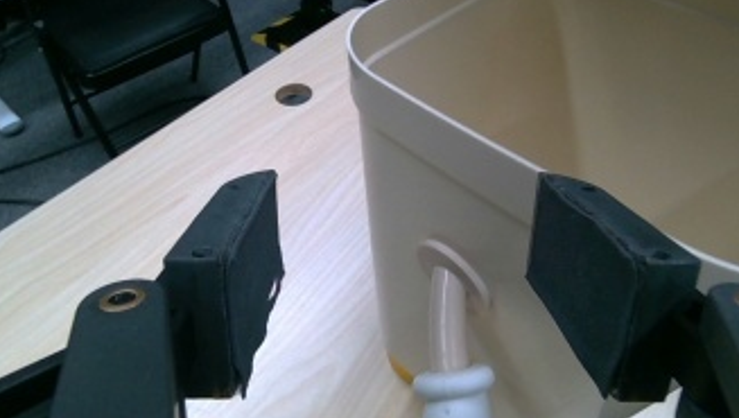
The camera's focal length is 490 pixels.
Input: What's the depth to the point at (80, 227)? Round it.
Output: 50 cm
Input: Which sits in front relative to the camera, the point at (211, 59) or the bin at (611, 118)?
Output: The bin at (611, 118)
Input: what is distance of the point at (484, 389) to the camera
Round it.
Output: 17 cm
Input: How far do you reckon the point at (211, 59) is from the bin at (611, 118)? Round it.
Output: 176 cm
